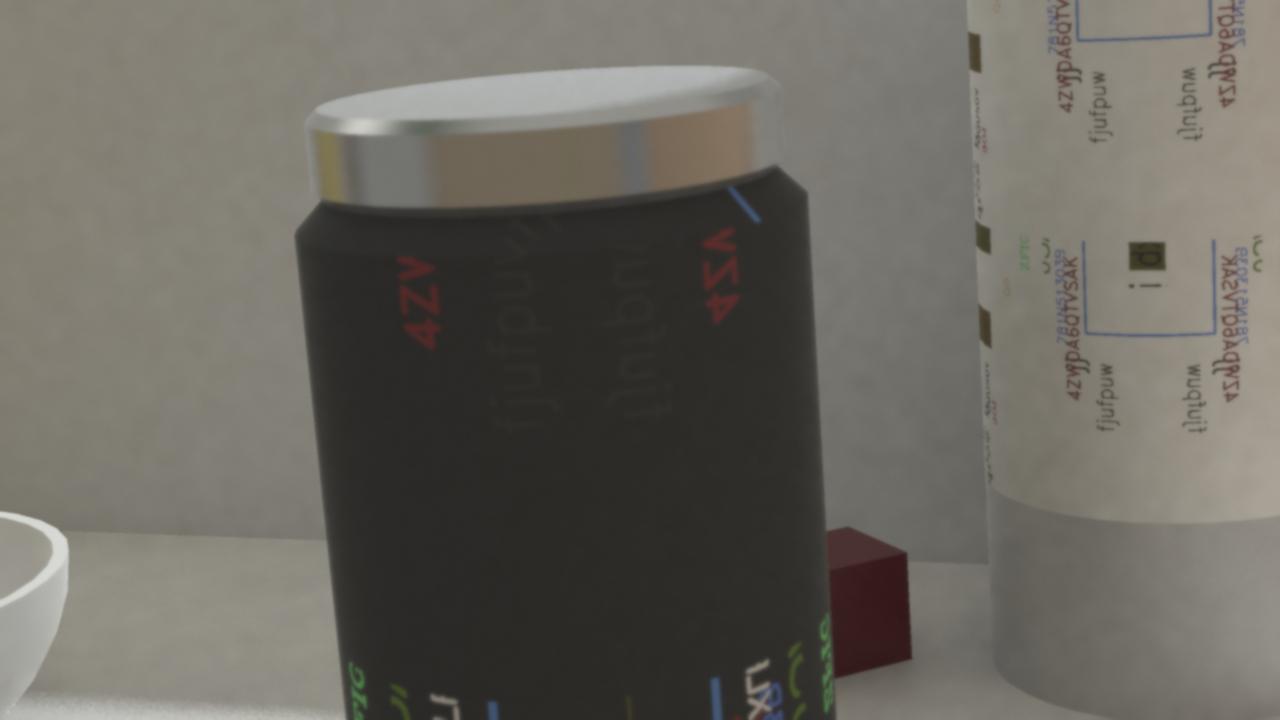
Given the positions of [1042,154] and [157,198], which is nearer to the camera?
[1042,154]

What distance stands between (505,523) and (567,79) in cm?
8.6

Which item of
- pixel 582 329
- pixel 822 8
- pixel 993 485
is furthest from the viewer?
pixel 822 8

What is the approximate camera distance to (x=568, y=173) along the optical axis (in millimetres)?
325

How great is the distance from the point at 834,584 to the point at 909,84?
0.122 m

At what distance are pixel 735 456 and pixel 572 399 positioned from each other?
2.9 centimetres

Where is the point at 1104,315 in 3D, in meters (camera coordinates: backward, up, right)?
(-0.405, 0.008, 0.086)

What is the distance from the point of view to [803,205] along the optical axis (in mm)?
354

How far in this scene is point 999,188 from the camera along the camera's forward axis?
419 mm

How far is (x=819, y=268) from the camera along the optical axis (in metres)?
0.517

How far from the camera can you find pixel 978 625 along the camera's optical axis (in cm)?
47.9

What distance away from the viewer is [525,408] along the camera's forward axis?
329 mm

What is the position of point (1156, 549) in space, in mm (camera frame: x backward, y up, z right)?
(-412, -36, 97)

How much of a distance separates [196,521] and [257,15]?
138mm

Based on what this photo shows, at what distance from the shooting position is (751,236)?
0.337 meters

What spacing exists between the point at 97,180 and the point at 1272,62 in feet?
1.036

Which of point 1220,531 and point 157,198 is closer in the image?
point 1220,531

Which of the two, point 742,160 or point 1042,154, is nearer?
point 742,160

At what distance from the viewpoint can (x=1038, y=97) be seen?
0.405m

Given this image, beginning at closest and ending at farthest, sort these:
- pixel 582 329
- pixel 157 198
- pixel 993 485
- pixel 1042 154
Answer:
1. pixel 582 329
2. pixel 1042 154
3. pixel 993 485
4. pixel 157 198

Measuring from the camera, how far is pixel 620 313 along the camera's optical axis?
0.327m

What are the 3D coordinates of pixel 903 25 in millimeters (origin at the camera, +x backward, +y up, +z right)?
(-497, 76, 60)

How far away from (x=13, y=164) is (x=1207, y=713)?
343 millimetres
